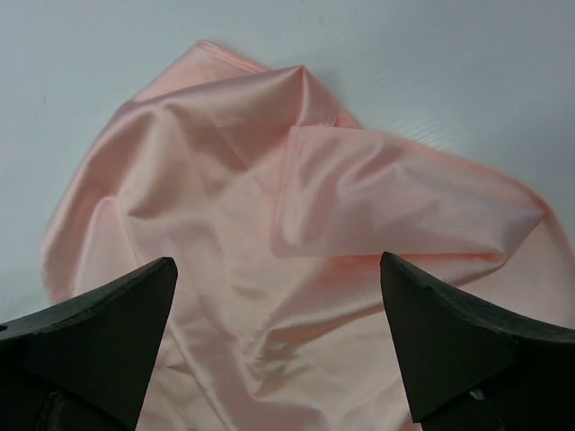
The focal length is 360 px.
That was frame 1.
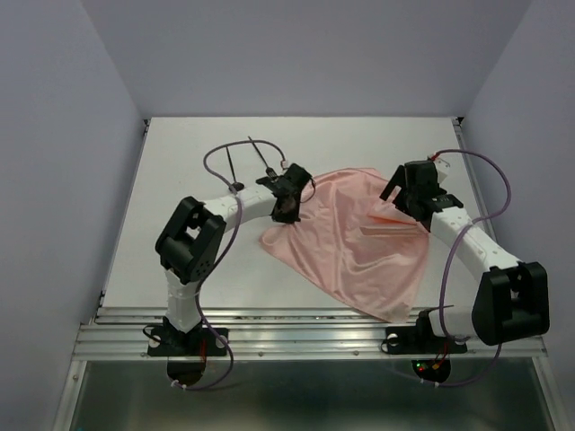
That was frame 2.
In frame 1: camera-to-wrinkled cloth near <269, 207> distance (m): 0.275
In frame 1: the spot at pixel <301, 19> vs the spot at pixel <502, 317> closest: spot at pixel <502, 317>
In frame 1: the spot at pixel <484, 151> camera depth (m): 0.240
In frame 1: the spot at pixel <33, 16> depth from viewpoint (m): 0.330
